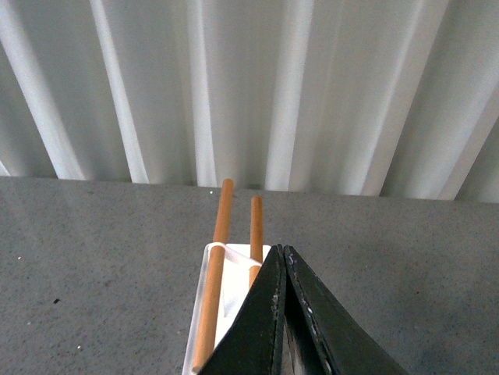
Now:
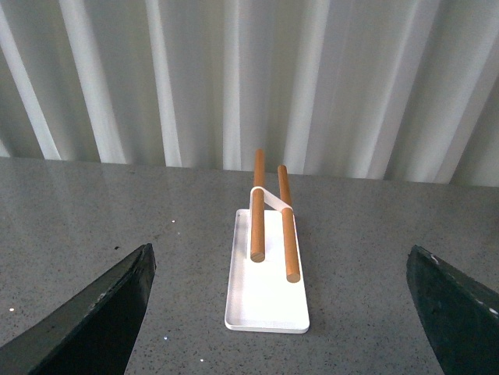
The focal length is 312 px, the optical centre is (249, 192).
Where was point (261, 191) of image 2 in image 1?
[221, 248]
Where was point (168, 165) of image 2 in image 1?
[133, 181]
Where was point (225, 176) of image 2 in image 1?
[198, 196]
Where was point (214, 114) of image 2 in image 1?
[184, 124]
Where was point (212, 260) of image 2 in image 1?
[170, 317]
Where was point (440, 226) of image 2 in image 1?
[444, 261]
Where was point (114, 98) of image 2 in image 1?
[62, 106]
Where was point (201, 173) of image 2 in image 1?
[171, 190]
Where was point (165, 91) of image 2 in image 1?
[121, 100]
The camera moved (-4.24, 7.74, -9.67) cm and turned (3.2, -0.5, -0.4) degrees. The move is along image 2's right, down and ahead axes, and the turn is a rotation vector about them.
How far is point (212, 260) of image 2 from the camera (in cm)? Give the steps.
Same point in image 1: (170, 317)
Lens distortion: small
With the camera's turn undone = (170, 317) rotated by (-3.2, 0.5, 0.4) degrees = (170, 337)
Shift in y = 337 − 260 = 77 px
Pixels from centre = 337 − 192 = 145 px
Depth = (focal length × move down − pixels from centre × move ahead) / shift = (312 × 7.74 − 145 × (-9.67)) / 77 = (2414.88 − (-1402.15)) / 77 = 3817.03 / 77 = 49.6 cm
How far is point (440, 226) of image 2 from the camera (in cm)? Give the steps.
Same point in image 1: (444, 261)
Lens distortion: small
With the camera's turn undone = (444, 261) rotated by (-3.2, 0.5, 0.4) degrees = (450, 281)
Shift in y = 281 − 226 = 55 px
Pixels from centre = 281 − 192 = 89 px
Depth = (focal length × move down − pixels from centre × move ahead) / shift = (312 × 7.74 − 89 × (-9.67)) / 55 = (2414.88 − (-860.63)) / 55 = 3275.51 / 55 = 59.6 cm
